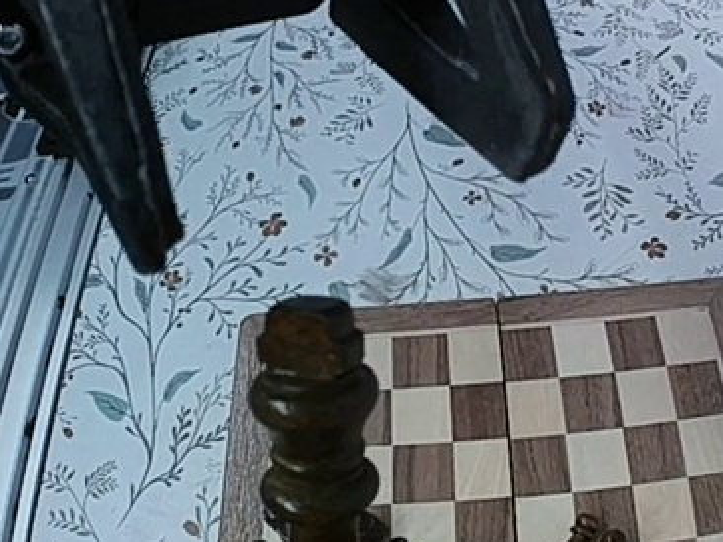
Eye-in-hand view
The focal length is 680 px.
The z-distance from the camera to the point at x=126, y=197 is 2.7 inches.
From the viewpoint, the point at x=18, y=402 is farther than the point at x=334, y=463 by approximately 12.5 inches.
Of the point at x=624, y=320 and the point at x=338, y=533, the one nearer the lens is the point at x=338, y=533.
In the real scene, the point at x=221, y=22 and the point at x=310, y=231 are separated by 12.1 inches, point to point.
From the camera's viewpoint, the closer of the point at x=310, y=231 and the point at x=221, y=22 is the point at x=221, y=22.
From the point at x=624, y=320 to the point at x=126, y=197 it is 13.0 inches.
